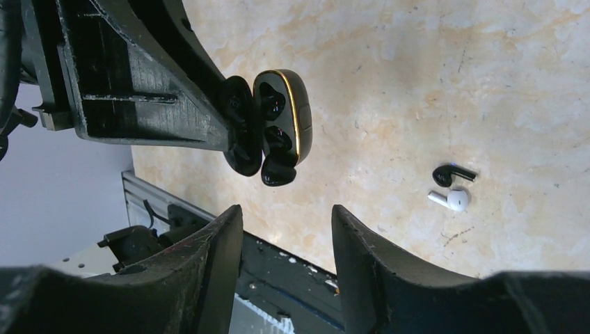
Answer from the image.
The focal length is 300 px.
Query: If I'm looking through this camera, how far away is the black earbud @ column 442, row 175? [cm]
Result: about 24.2 cm
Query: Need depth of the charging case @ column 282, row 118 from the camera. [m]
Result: about 0.156 m
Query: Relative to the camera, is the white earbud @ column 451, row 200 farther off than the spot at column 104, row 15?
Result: yep
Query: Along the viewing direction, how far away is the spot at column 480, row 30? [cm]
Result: about 21.4 cm
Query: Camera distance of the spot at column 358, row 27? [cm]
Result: about 26.9 cm
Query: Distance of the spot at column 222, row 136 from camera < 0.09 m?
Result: nope
